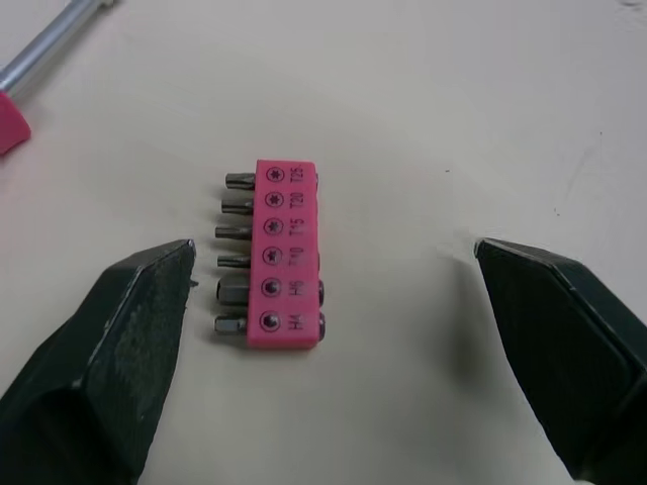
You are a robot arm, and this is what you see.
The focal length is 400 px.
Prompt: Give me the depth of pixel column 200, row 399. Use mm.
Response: Approximately 83 millimetres

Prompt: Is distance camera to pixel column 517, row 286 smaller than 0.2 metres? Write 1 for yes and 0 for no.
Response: 1

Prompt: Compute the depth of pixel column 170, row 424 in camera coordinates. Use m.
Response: Approximately 0.080 metres

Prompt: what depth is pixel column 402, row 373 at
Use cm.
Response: Approximately 8.8 centimetres

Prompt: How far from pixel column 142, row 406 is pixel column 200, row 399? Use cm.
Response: Approximately 1.6 centimetres

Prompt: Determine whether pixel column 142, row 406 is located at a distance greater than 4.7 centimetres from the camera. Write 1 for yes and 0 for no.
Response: 1

